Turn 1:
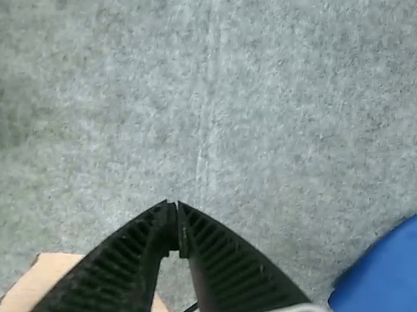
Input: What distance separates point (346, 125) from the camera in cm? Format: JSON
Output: {"value_cm": 25.8}
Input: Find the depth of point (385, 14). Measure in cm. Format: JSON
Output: {"value_cm": 24.0}
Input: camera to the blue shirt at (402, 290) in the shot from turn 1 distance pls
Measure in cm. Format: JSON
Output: {"value_cm": 27.9}
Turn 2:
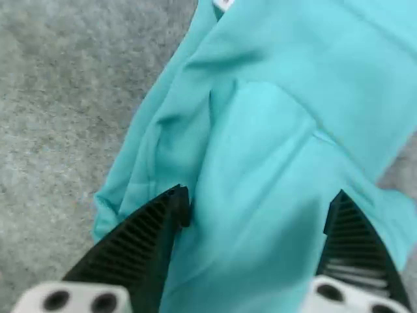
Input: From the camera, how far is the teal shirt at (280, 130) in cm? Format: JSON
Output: {"value_cm": 13.5}
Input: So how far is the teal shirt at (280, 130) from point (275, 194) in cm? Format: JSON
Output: {"value_cm": 3.0}
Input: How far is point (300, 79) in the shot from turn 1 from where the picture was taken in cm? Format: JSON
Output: {"value_cm": 24.6}
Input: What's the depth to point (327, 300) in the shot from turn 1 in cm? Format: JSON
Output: {"value_cm": 29.8}
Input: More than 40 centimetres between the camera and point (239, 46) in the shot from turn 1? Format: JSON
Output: {"value": false}
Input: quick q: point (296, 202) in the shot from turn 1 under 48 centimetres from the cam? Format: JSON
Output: {"value": true}
